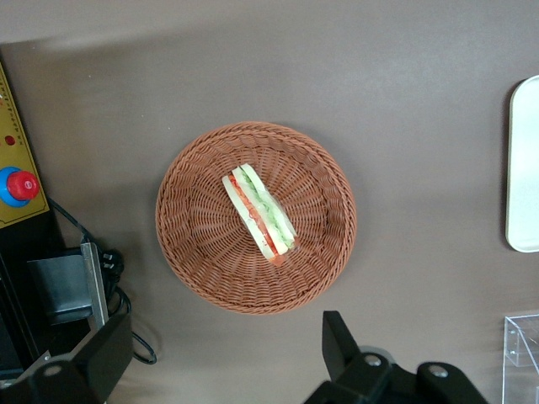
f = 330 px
Input: Placing ten identical items end to end, which would make the shorter row: ten of the sandwich or the reddish-brown woven basket located at x=210, y=250?
Output: The sandwich
Input: Should the robot plan a narrower path for the sandwich than for the reddish-brown woven basket located at x=210, y=250?
Output: Yes
